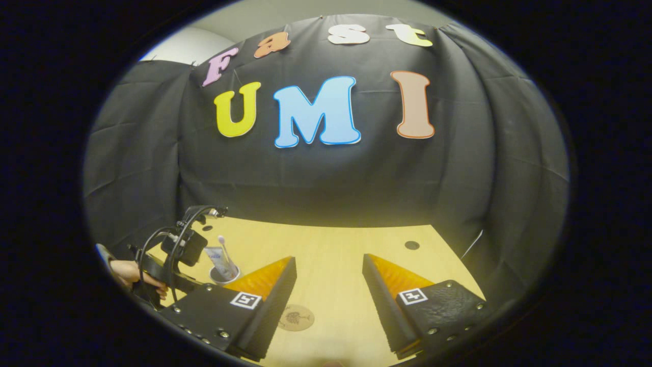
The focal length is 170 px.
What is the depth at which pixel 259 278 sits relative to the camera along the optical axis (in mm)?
95

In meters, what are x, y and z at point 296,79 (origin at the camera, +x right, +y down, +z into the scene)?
(-0.129, -0.511, 0.535)

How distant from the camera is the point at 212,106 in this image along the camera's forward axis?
64.6 centimetres

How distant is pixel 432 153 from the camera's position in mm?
483

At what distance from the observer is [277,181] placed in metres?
0.692

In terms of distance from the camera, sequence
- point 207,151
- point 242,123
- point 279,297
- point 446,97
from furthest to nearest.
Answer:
point 207,151 > point 242,123 > point 446,97 > point 279,297

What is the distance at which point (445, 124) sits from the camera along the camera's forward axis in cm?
43.5

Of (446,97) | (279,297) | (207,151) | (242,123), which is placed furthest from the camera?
(207,151)

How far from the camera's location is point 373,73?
446mm

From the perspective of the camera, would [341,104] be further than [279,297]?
Yes

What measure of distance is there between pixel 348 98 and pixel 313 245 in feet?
1.969

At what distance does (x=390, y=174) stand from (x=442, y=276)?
0.425m

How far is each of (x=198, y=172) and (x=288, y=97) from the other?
74.4 cm

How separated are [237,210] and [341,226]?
0.566 metres

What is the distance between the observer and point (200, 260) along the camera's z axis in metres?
0.367

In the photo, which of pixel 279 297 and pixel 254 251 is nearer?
pixel 279 297

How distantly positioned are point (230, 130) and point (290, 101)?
0.364 m

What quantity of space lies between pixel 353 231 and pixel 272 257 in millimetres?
325

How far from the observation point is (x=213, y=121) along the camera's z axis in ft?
2.206

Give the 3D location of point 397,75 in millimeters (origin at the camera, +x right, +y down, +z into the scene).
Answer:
(248, -457, 411)

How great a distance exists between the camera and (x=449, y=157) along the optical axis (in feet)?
1.531

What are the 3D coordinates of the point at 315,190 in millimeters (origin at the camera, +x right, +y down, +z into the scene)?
(-50, 13, 657)

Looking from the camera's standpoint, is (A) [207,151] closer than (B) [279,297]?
No
